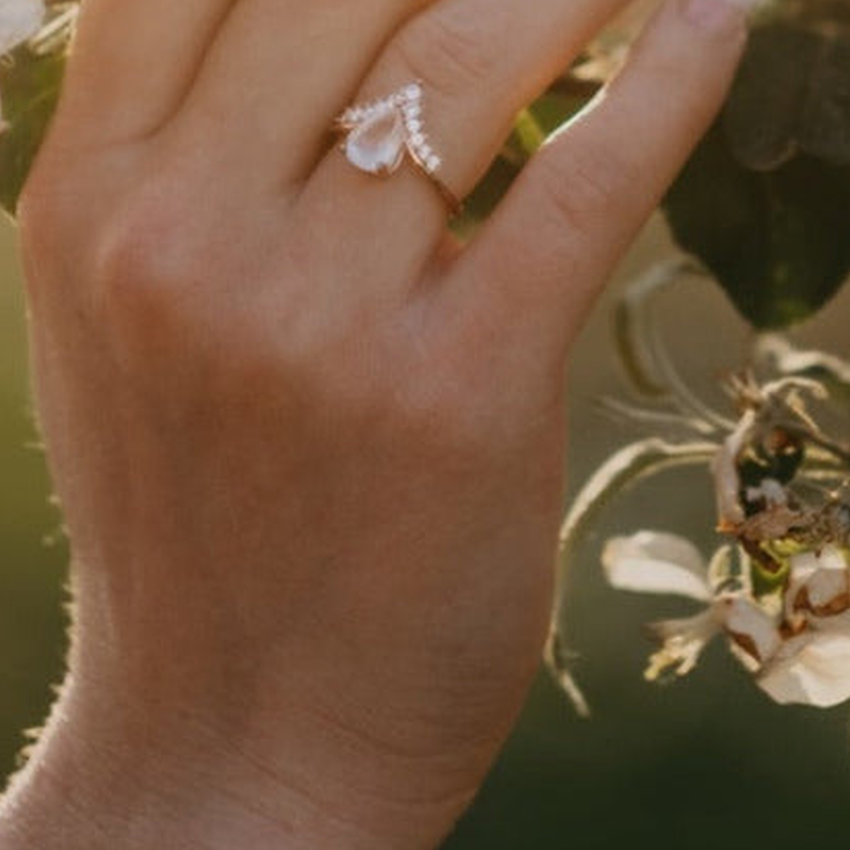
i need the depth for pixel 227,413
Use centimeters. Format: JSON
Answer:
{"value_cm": 42.6}
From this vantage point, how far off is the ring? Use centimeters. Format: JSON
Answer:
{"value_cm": 42.3}
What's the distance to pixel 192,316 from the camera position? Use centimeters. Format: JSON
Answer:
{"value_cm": 42.3}
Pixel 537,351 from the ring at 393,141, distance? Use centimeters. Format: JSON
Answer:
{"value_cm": 3.1}
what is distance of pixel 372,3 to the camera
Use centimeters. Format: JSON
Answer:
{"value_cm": 43.2}
